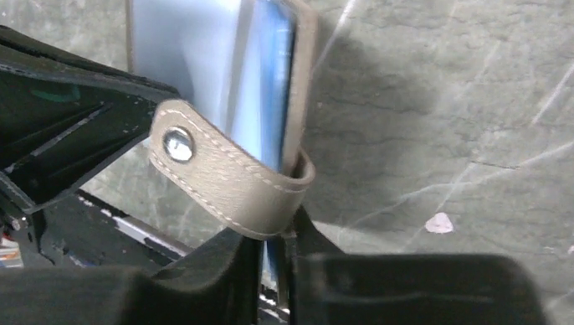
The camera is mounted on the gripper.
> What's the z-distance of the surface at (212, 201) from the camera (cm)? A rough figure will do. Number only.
10
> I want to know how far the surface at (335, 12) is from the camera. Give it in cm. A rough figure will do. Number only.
14
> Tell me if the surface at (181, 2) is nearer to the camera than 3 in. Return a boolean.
false
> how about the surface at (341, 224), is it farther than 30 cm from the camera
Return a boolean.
false
